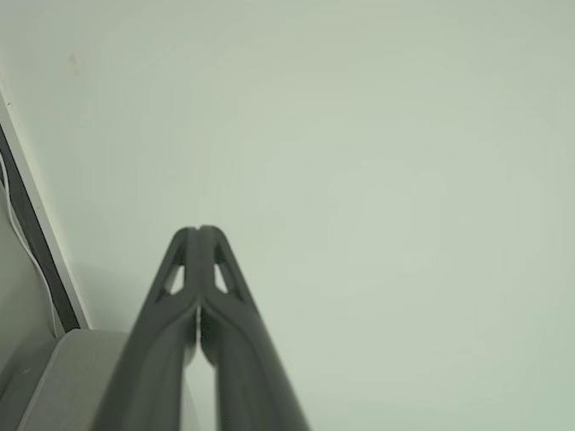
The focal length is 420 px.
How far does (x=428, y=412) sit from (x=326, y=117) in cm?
70.2

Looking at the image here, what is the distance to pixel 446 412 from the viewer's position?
0.956 metres

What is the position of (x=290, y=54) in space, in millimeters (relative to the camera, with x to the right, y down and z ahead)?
(3, -202, 542)

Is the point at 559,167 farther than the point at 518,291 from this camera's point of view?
No

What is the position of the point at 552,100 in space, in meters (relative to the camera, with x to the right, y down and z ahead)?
(0.311, -0.138, 0.579)

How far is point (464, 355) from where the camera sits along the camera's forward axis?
0.863m

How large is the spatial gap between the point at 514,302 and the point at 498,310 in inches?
1.11

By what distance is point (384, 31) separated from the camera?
526 mm

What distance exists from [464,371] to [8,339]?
84.3 centimetres

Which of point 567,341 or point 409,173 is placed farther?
point 567,341

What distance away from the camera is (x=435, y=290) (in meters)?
0.773

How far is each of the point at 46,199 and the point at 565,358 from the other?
96.2cm

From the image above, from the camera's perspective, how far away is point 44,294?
733 mm

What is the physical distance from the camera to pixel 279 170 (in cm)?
63.9

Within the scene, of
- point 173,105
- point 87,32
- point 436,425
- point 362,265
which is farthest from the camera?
point 436,425

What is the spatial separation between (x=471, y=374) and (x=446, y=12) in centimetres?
67.3

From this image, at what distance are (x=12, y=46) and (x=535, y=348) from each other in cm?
99.1

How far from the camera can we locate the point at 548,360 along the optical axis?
0.868 meters

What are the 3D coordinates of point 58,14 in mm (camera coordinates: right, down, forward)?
(-285, -258, 480)

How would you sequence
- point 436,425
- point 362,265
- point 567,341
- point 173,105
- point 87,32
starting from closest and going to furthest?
point 87,32 < point 173,105 < point 362,265 < point 567,341 < point 436,425

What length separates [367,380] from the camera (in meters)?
0.915

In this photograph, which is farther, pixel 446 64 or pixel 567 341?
pixel 567 341

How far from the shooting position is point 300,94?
22.55 inches
